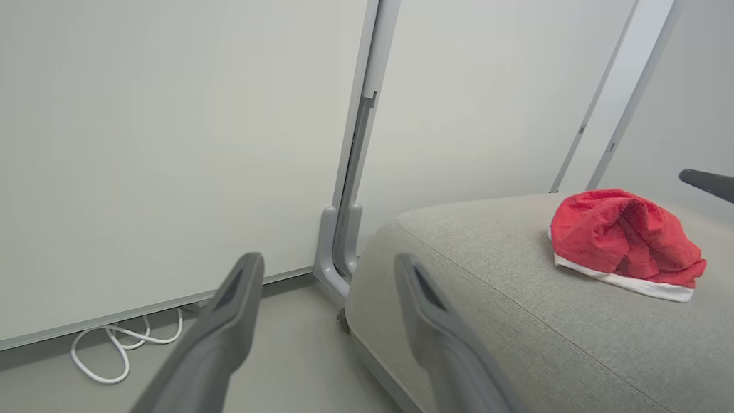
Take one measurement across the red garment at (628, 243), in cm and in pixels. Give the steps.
Actual size ~ 9.8 cm
Endpoints: (622, 275), (637, 197)
Apparent size = sqrt((637 - 622)**2 + (275 - 197)**2) = 79 px
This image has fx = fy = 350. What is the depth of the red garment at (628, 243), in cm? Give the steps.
Depth = focal length * actual size / apparent size = 350 * 9.8 / 79 = 43.4 cm
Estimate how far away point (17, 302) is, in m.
0.525
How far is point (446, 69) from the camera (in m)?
0.812
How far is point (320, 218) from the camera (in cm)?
81.8
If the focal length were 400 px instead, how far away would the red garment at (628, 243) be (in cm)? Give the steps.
Depth = focal length * actual size / apparent size = 400 * 9.8 / 79 = 49.6 cm
